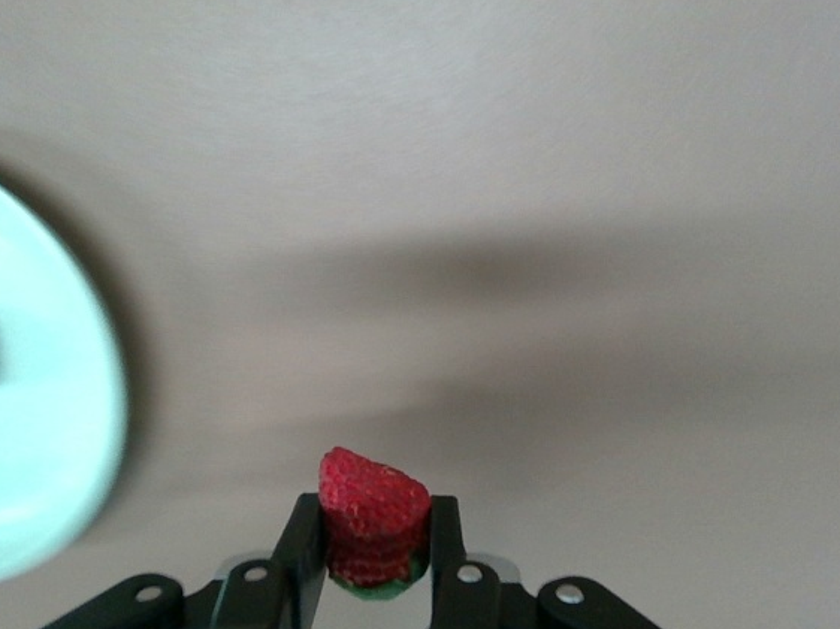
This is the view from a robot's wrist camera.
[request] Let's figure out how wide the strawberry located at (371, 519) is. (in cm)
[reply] 2.6 cm
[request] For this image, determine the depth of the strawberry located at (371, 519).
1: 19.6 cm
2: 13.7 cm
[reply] 2: 13.7 cm
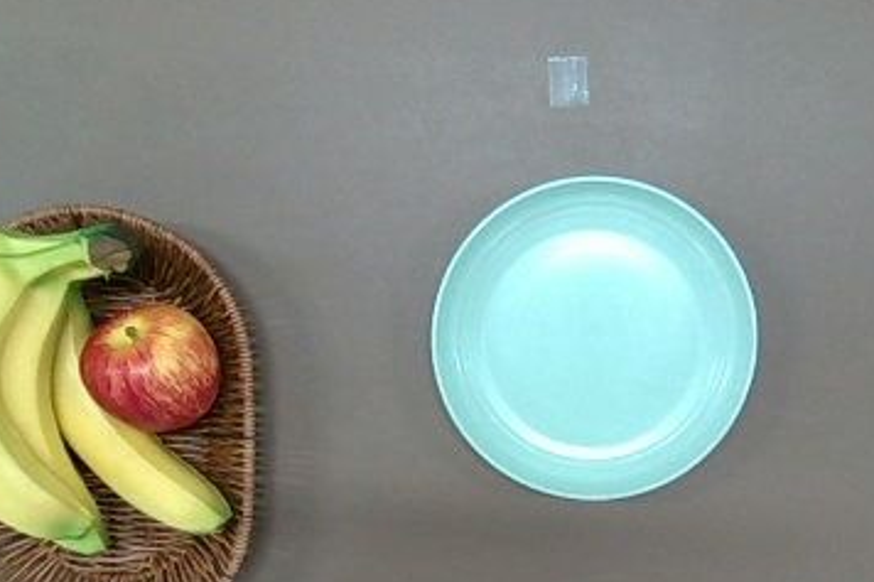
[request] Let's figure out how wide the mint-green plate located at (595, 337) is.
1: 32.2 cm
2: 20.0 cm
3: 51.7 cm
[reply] 2: 20.0 cm
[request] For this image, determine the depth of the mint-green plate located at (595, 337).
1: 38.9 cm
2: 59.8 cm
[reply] 2: 59.8 cm
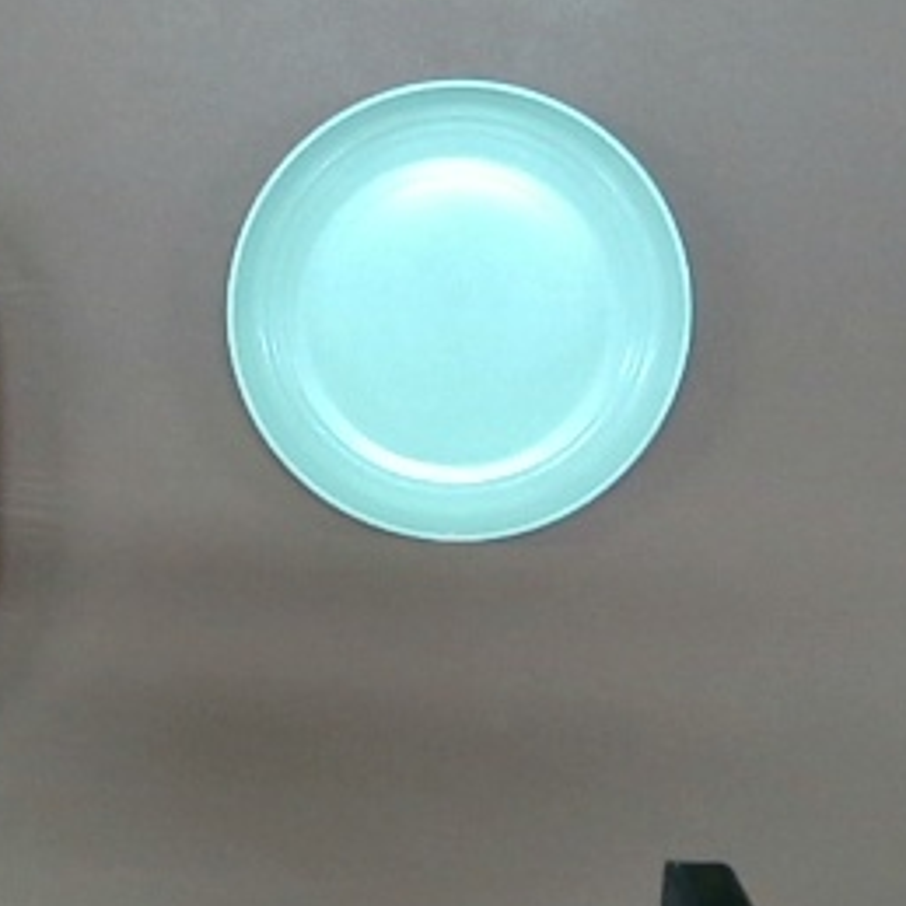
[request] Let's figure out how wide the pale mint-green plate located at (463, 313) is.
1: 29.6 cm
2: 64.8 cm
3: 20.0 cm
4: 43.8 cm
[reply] 3: 20.0 cm
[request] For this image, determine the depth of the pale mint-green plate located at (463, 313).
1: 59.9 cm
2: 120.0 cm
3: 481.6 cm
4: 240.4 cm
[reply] 1: 59.9 cm
